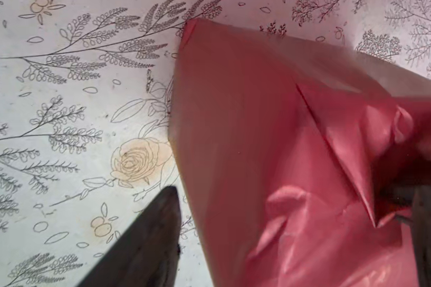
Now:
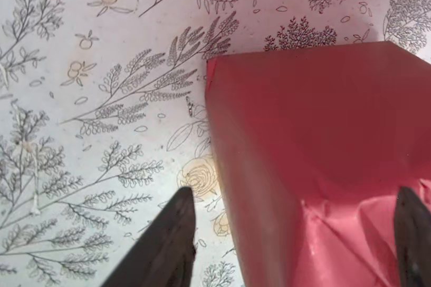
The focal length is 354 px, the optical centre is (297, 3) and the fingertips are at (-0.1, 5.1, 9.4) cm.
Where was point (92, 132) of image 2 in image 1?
[36, 79]
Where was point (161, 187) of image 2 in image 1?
[92, 160]
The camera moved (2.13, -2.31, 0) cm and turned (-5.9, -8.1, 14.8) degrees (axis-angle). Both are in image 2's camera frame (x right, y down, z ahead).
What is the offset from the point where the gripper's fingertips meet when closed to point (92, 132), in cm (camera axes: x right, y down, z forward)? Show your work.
In image 1: (36, 79)
Lens distortion: small, but non-square pixels can throw off triangulation
Estimated depth ≈ 20.5 cm
Right of the camera ≈ -11.8 cm
Down from the camera ≈ 7.0 cm
From the fingertips = (right, down, depth) - fingertips = (-11.8, 7.0, 20.5) - (-0.1, 5.1, 9.4) = (-11.7, 1.9, 11.1) cm
Would the fingertips close on that exact spot? no
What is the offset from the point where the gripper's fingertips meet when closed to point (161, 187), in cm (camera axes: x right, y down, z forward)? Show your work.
In image 1: (92, 160)
Lens distortion: small, but non-square pixels can throw off triangulation
Estimated depth ≈ 22.5 cm
Right of the camera ≈ -8.6 cm
Down from the camera ≈ 10.9 cm
From the fingertips = (right, down, depth) - fingertips = (-8.6, 10.9, 22.5) - (-0.1, 5.1, 9.4) = (-8.5, 5.8, 13.1) cm
Would the fingertips close on that exact spot? no
